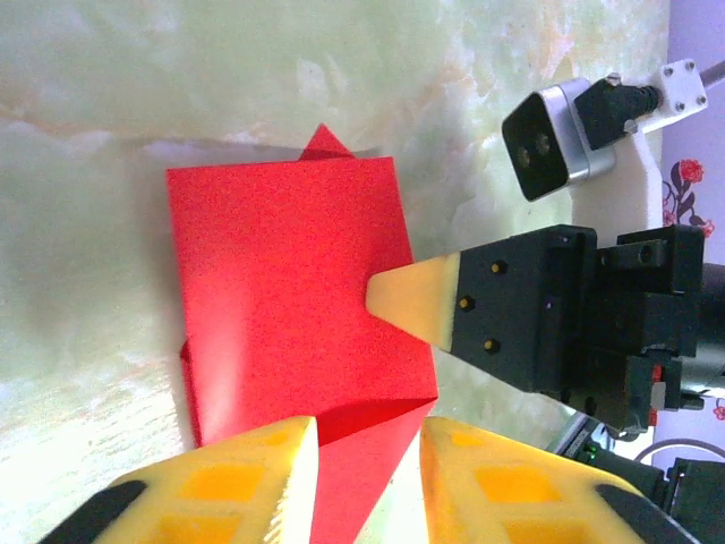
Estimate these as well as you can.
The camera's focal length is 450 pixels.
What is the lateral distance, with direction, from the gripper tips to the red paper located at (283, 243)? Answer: left: 29 mm
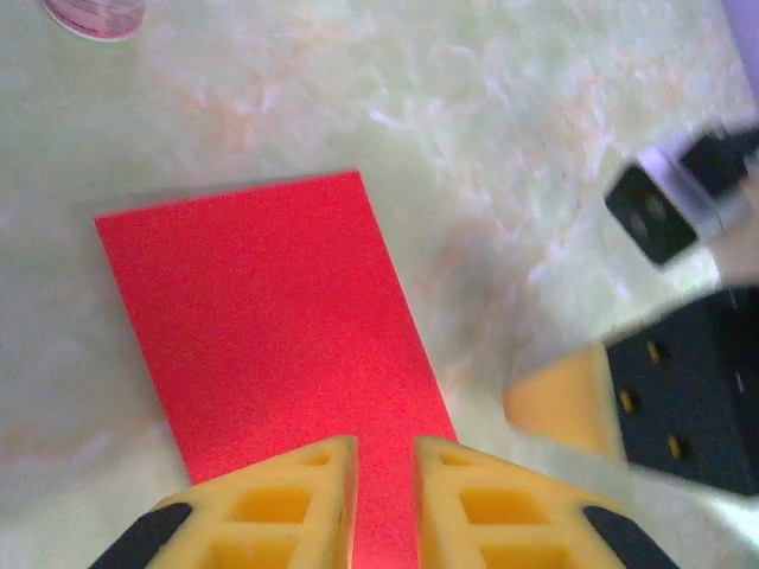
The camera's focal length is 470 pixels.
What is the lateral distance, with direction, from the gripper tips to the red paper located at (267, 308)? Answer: left: 41 mm
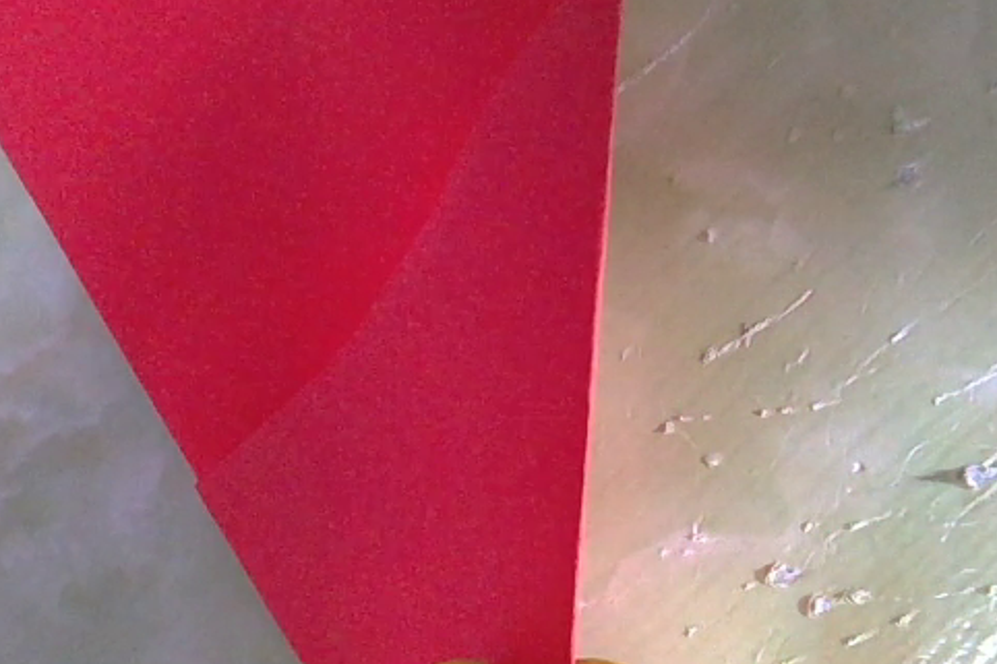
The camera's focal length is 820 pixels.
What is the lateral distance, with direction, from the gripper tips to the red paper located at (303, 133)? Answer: left: 33 mm
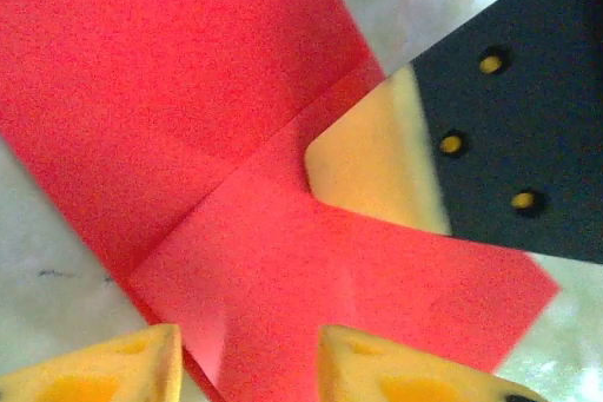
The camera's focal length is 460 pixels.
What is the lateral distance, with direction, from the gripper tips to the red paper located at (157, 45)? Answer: left: 22 mm
